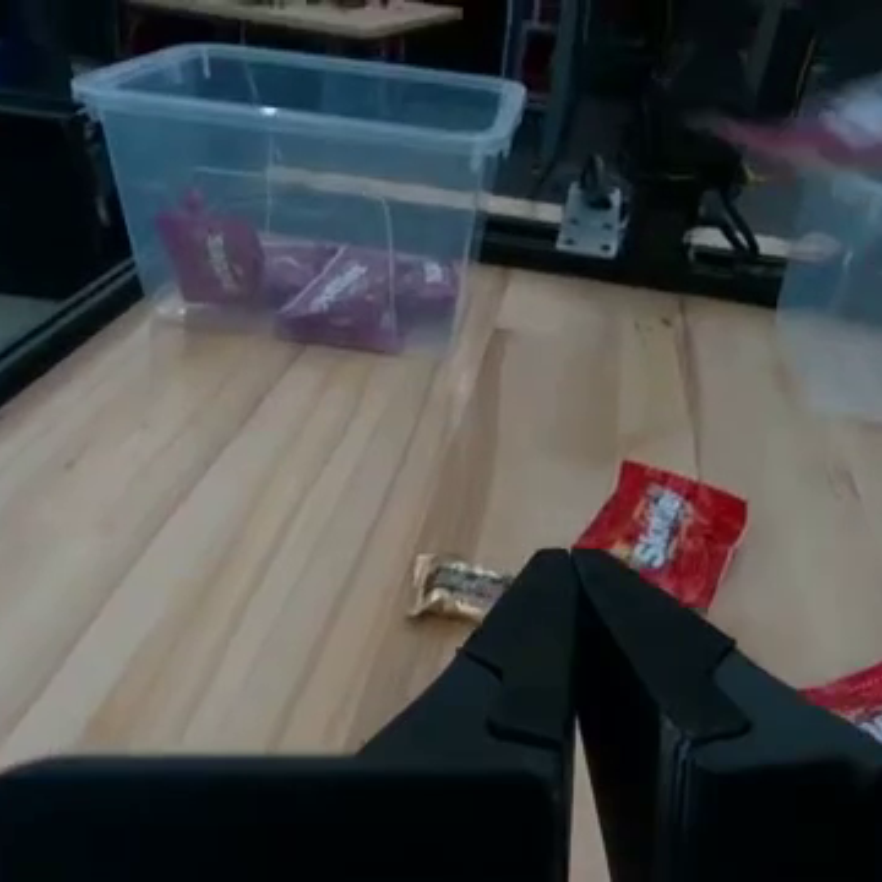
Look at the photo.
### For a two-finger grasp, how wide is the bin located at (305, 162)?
221 millimeters.

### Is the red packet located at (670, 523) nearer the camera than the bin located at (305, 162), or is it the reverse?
The red packet.

